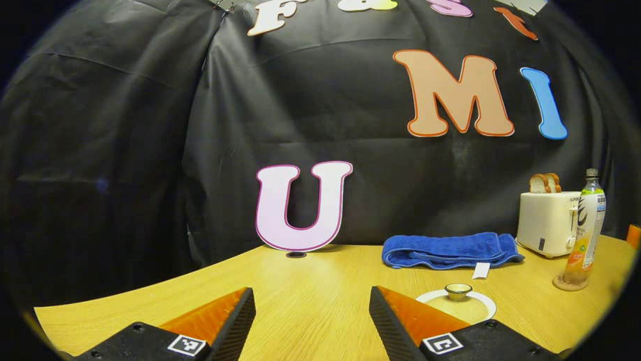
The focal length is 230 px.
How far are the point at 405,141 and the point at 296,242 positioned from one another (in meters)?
0.457

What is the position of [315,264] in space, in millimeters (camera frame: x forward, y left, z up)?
(500, 10, -225)

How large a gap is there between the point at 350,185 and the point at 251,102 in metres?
0.495

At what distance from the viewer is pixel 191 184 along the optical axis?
712mm

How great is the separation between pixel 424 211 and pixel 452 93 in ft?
1.371

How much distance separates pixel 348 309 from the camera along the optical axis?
27.2 centimetres

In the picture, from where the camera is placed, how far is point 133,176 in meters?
0.516

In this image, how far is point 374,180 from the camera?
2.140 ft

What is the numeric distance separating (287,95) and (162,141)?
475mm

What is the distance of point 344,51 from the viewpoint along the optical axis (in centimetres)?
65.4

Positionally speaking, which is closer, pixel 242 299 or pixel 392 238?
pixel 242 299

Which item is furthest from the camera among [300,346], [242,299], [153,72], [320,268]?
[153,72]

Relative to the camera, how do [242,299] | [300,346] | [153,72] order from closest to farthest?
[242,299]
[300,346]
[153,72]

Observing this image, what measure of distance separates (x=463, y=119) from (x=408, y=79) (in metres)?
0.216

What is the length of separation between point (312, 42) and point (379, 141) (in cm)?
49.3

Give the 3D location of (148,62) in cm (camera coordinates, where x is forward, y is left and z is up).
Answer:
(52.5, 60.9, 49.9)

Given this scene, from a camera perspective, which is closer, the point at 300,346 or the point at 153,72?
the point at 300,346

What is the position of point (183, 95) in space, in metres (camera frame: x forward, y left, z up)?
(0.696, 0.524, 0.382)

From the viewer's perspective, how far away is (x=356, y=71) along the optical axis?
0.647 metres

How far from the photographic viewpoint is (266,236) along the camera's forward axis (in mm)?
629

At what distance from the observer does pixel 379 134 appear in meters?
0.642

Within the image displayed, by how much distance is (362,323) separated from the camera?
23.0 cm
